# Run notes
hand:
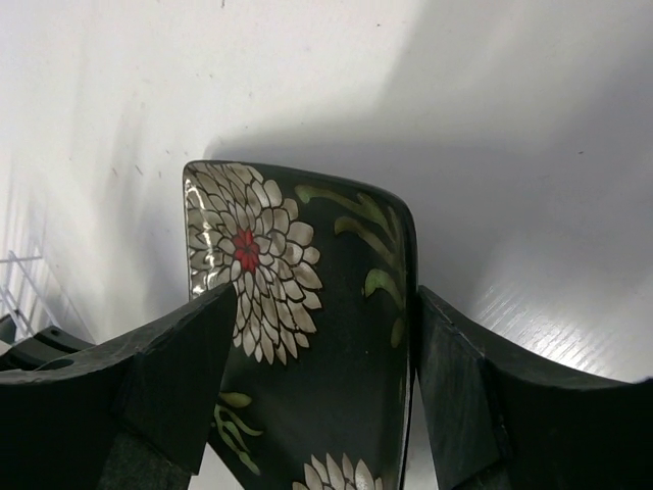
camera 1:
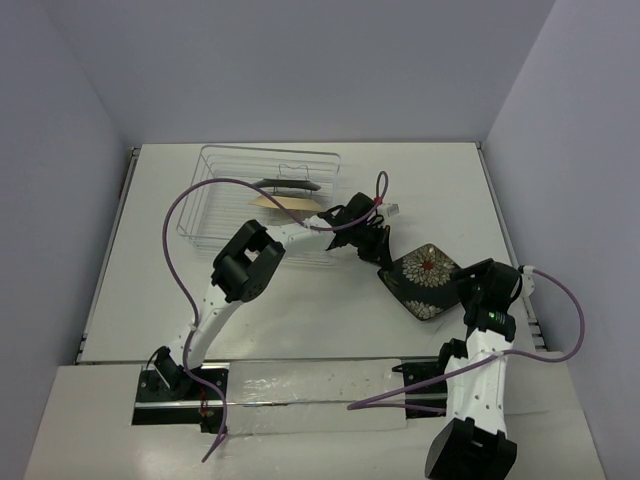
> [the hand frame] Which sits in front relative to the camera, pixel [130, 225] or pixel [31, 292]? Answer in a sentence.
I'd say pixel [130, 225].
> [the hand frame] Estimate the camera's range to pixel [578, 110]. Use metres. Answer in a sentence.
It's about 0.145 m away.
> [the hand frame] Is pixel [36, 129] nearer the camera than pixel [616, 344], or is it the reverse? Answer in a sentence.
Pixel [616, 344] is closer.
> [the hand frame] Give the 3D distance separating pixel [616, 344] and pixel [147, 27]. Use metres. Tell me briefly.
Looks like 0.330 m.
